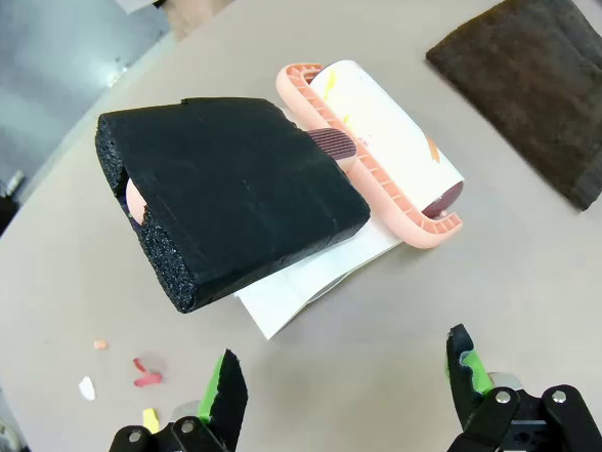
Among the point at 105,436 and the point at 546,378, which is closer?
the point at 546,378

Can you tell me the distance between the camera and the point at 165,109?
12.5cm

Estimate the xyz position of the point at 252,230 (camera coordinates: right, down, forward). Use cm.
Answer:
(-1.5, 0.1, 11.4)

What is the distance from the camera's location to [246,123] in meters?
0.14

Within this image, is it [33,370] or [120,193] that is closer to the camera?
[120,193]

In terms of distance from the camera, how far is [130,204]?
4.23 inches

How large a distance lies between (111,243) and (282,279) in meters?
0.17

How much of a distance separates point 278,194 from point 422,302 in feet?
0.47

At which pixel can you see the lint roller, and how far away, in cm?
(390,147), 19.0 cm

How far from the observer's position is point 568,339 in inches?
7.89

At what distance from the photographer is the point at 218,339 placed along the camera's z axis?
24.8 centimetres

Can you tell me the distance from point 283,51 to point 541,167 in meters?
0.21

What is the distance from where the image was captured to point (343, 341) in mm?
232

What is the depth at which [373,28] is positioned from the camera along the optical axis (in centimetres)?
26.5

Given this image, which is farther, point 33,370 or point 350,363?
point 33,370

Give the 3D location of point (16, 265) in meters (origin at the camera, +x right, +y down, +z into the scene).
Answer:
(-0.292, 0.041, 0.302)

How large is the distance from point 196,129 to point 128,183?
0.03 metres

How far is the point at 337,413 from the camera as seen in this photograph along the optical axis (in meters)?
0.23
